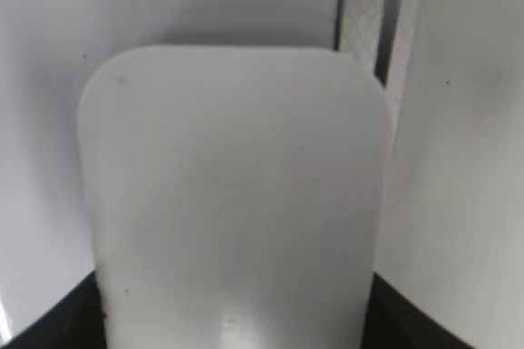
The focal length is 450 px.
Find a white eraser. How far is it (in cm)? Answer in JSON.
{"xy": [233, 236], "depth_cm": 9.8}
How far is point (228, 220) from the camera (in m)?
0.097
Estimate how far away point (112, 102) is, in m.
0.088
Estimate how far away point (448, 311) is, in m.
0.172
